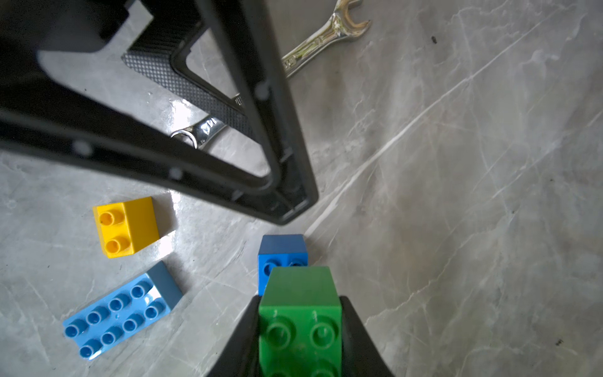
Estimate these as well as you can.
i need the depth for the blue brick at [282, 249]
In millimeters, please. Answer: approx. 140 millimeters
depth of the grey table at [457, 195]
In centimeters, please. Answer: approx. 18.2 centimeters
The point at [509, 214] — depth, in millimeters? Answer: approx. 189 millimeters
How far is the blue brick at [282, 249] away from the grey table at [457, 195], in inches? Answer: approx. 6.1 inches
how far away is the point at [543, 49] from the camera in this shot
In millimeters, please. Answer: approx. 180 millimeters
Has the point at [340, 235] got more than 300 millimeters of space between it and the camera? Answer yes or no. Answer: no
